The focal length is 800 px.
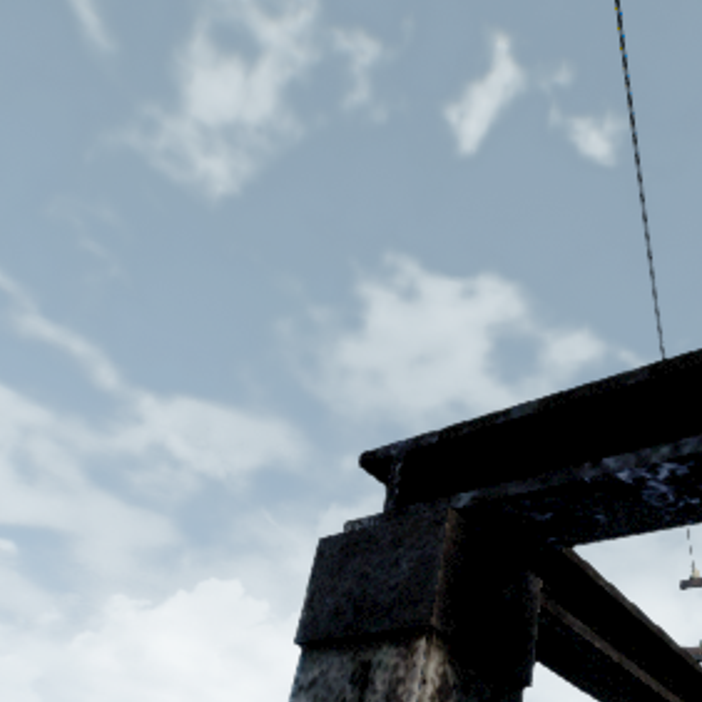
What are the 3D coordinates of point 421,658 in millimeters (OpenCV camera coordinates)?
(116, 503, 1227)

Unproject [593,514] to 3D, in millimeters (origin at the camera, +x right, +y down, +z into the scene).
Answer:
(419, 279, 1300)

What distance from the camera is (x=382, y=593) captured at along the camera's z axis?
1.37 m

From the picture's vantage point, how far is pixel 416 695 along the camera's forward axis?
119 cm

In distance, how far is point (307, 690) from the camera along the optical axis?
4.46ft

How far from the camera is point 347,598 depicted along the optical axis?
4.66 ft

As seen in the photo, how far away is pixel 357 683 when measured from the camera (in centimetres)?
129

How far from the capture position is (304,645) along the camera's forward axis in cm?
144

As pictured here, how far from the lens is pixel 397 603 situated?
1326 mm

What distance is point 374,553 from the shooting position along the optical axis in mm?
1443

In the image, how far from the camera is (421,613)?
4.17 ft
